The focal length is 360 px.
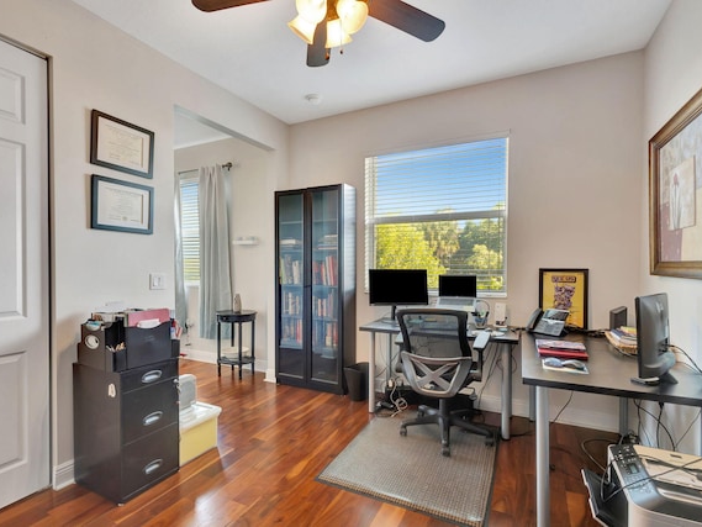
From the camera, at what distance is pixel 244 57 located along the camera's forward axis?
2.60m

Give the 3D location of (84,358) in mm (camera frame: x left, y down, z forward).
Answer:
(1496, 531, 1957)

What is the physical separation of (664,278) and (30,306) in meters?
3.55

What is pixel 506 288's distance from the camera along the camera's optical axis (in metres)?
3.02

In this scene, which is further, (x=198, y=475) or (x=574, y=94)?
(x=574, y=94)

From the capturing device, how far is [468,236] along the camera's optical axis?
319 cm

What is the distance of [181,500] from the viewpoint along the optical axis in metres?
1.86

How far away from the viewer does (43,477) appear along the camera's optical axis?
1.92 metres

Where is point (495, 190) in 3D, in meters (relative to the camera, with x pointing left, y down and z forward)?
(-1.22, -0.62, 3.10)

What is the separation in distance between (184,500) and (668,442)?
2681 millimetres

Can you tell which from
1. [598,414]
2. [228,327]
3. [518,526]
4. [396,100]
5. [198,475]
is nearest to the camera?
[518,526]

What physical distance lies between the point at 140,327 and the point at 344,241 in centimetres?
196

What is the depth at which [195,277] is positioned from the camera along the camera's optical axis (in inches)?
181

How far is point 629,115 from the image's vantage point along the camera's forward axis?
265 centimetres

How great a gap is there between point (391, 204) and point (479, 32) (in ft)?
5.05

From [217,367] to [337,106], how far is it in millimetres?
3170

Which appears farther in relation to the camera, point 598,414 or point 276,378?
point 276,378

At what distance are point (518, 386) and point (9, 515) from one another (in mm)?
3333

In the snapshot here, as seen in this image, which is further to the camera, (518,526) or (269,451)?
(269,451)

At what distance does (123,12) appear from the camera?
210 cm

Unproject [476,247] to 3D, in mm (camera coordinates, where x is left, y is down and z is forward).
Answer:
(-1088, -141, 3166)

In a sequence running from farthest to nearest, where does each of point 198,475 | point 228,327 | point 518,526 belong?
point 228,327 > point 198,475 > point 518,526

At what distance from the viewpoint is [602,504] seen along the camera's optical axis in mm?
1358
